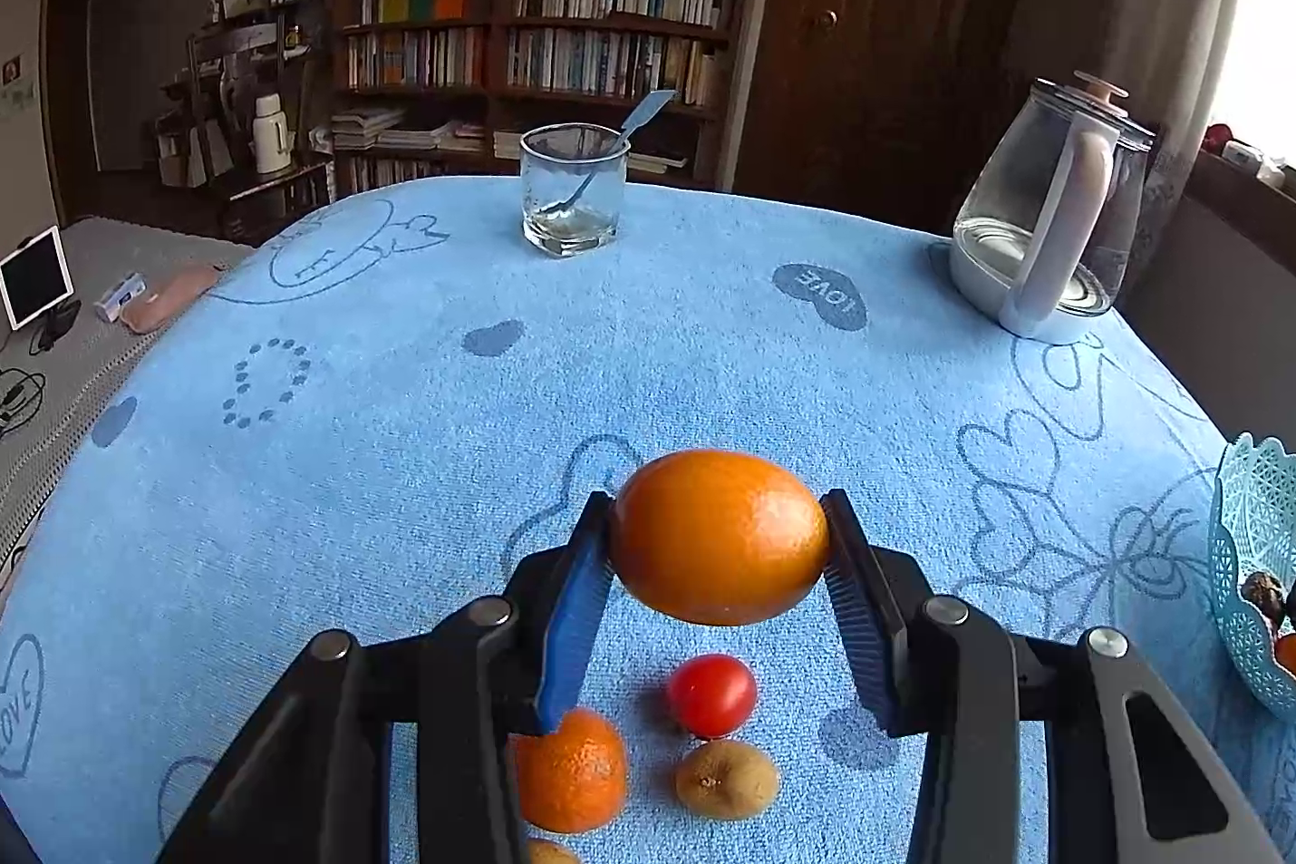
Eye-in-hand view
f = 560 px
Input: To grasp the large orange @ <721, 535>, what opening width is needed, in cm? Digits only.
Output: 4.2
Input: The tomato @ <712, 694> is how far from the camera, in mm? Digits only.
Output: 144
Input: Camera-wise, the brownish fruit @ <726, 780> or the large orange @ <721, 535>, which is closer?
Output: large orange
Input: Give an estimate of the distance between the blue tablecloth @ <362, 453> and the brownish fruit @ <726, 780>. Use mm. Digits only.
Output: 193
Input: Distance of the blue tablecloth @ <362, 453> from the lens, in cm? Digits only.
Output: 20.5
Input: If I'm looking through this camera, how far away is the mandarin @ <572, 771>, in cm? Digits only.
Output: 10.7
